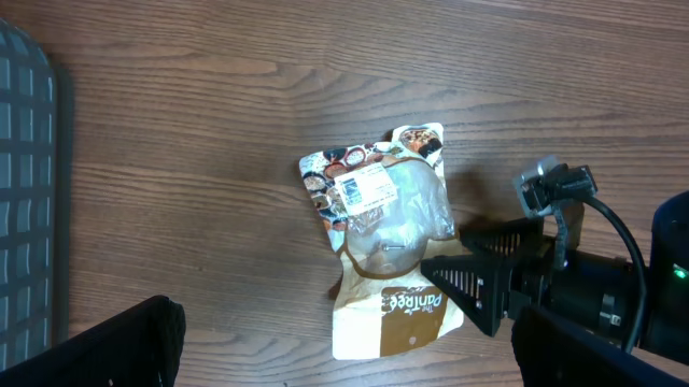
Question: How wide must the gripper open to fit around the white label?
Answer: Something like 4.9 cm.

